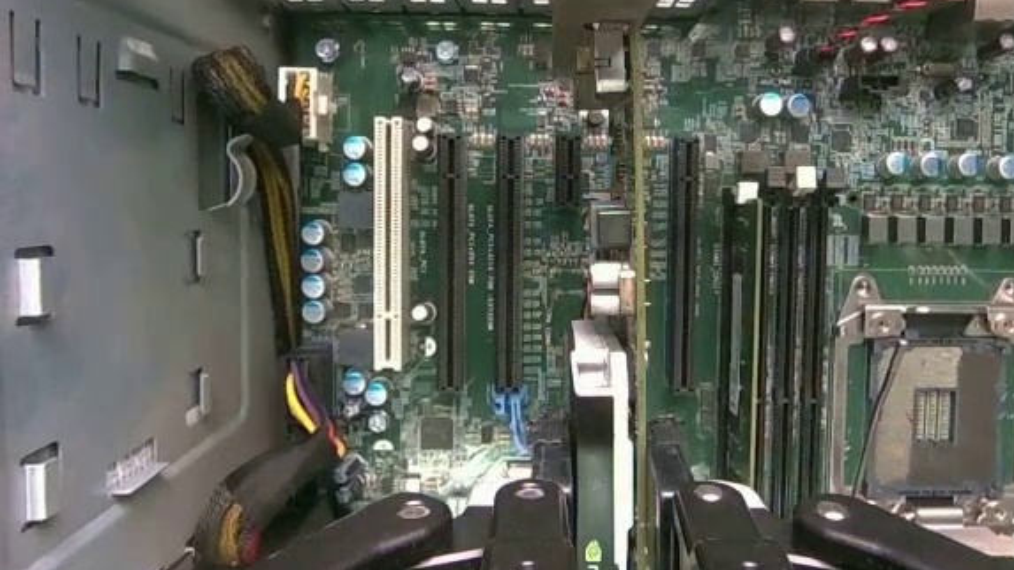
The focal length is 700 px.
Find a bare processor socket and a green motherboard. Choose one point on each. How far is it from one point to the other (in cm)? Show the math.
Bare processor socket: at (929, 416), depth ≈ 25.4 cm
Green motherboard: at (830, 151), depth ≈ 24.9 cm
Difference across the image ≈ 10.4 cm
Depth difference = 25.4 - 24.9 = 0.5 cm
Distance = √(difference across the image² + depth difference²) = √(10.4² + 0.5²) = 10.4 cm
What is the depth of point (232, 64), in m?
0.177
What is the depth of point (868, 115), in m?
0.249
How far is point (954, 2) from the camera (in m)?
0.225
